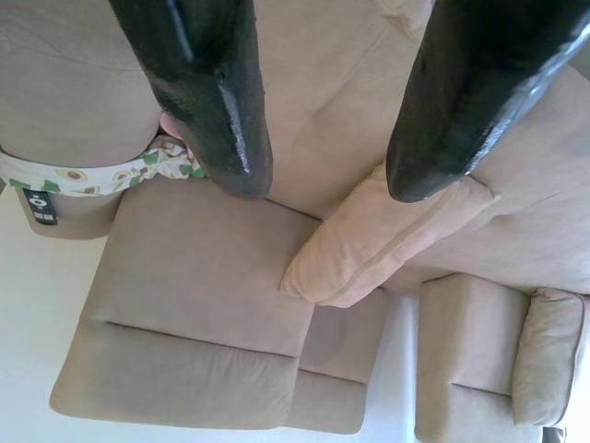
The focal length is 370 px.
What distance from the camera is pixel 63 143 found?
0.612m

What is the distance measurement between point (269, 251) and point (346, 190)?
267 millimetres

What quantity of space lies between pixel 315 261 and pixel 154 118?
0.500 meters

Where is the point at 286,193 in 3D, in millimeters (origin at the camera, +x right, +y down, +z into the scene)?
(-25, -92, 995)

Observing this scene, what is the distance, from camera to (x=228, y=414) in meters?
0.951

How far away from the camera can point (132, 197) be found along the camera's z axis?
0.883 m

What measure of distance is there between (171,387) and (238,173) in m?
0.964

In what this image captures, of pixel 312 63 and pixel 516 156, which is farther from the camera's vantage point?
pixel 516 156

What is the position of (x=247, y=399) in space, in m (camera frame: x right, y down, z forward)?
(-0.127, 0.451, 0.976)

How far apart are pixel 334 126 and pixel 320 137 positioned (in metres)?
0.045

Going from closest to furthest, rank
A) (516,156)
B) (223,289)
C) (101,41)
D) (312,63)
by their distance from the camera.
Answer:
1. (101,41)
2. (312,63)
3. (516,156)
4. (223,289)

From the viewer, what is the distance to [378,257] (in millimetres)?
895

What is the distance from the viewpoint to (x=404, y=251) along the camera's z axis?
2.915 ft

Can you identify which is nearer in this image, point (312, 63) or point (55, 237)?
point (312, 63)

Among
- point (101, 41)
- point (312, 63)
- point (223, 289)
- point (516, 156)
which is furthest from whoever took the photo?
point (223, 289)

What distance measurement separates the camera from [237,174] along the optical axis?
0.260 ft

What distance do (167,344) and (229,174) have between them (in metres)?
0.940

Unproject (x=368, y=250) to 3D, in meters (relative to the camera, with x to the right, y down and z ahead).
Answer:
(0.172, 0.054, 0.881)

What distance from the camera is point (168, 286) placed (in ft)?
3.002

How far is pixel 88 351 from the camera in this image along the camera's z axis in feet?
2.804

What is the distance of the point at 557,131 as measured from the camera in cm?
70.8

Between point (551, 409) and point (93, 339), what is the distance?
1.535 m

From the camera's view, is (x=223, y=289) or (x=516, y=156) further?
(x=223, y=289)
